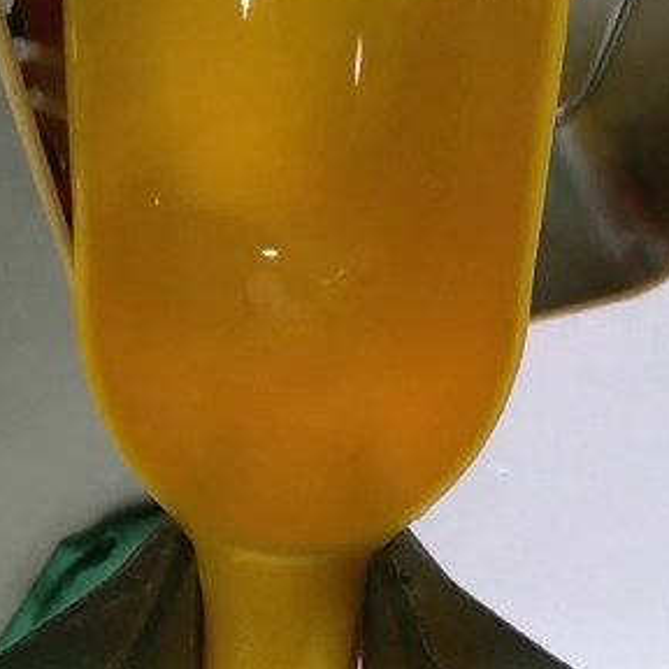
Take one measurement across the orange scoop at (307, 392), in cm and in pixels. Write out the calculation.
Physical size ~ 5.2 cm
Edges: (94, 392), (509, 392)
Apparent size = 509 - 94 = 415 px
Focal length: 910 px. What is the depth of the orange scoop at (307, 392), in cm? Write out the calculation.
Depth = focal length * physical size / apparent size = 910 * 5.2 / 415 = 11.4 cm
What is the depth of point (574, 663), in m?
0.61
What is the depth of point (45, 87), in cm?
10.7
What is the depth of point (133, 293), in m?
0.11
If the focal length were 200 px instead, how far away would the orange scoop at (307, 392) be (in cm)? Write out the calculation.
Depth = focal length * physical size / apparent size = 200 * 5.2 / 415 = 2.5 cm
